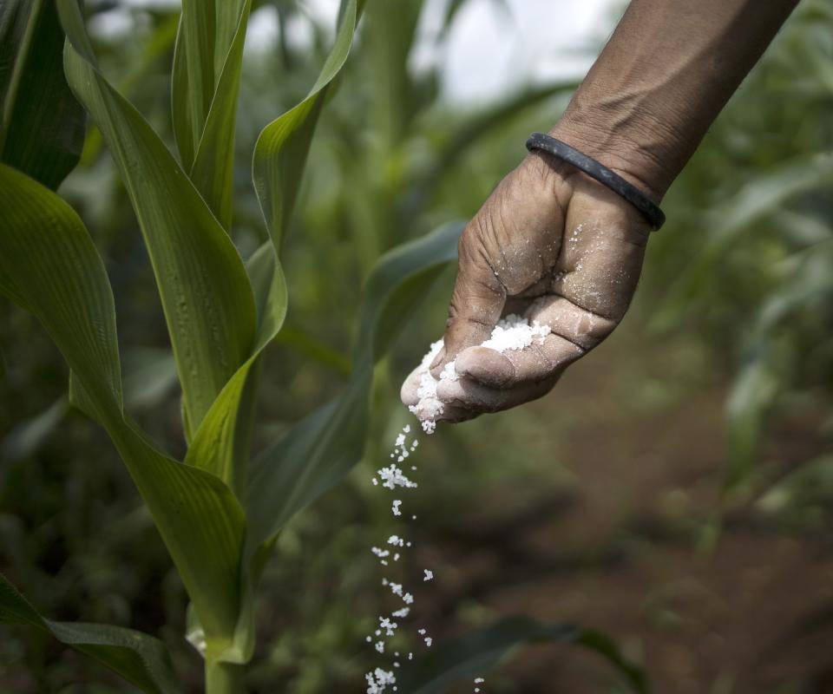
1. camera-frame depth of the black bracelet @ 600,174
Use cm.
56.5 centimetres
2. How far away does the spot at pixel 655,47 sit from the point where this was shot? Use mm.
556 millimetres
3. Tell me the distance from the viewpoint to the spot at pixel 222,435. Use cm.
58.2 centimetres
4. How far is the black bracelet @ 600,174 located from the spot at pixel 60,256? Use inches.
9.4 inches
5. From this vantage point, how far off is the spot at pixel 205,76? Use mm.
562 millimetres
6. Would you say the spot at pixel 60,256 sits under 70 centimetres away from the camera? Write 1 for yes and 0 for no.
1
